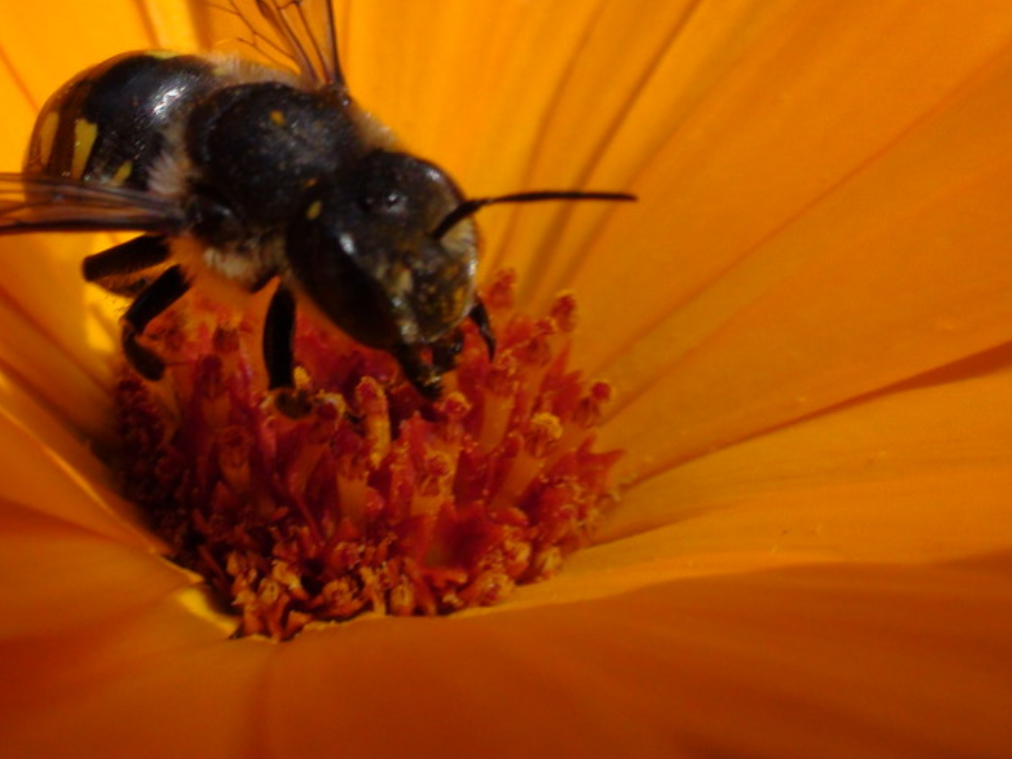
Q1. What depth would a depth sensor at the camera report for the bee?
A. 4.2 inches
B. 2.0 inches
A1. B

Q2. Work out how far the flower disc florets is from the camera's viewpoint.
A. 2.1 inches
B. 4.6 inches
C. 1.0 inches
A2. A

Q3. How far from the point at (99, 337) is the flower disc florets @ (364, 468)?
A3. 0.3 inches

